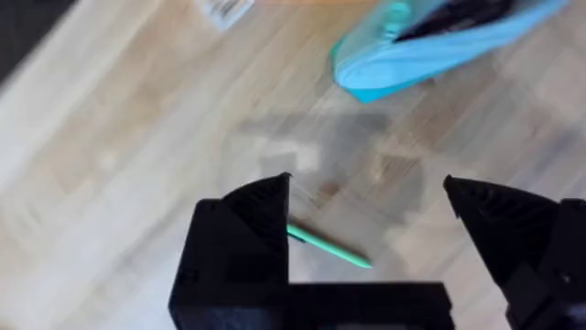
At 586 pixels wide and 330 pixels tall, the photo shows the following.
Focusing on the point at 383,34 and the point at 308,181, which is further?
the point at 308,181

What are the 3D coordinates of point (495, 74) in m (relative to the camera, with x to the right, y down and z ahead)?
(0.240, -0.109, 0.390)

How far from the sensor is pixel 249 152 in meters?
0.41

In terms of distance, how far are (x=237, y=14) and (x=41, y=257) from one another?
1.300 ft

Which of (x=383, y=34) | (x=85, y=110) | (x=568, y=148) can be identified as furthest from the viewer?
(x=85, y=110)

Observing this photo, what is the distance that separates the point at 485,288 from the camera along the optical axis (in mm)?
396

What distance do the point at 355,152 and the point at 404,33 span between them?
0.473ft

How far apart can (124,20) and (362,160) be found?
1.134 feet

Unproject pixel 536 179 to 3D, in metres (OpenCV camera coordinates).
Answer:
(0.287, 0.013, 0.390)

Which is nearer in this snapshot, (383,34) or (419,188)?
(383,34)

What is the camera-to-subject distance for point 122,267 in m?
0.42

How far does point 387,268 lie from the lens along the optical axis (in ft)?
1.32

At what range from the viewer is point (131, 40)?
1.383 feet

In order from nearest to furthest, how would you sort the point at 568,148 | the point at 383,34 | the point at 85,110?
the point at 383,34, the point at 568,148, the point at 85,110

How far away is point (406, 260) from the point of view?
0.40m

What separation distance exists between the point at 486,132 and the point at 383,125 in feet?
0.39

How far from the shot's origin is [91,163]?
425 mm

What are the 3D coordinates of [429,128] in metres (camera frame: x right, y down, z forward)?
(0.165, -0.047, 0.396)

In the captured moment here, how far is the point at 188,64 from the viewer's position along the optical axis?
1.365ft

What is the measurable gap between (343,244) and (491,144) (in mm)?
209

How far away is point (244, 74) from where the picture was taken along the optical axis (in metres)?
0.41

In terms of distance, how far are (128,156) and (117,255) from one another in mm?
126
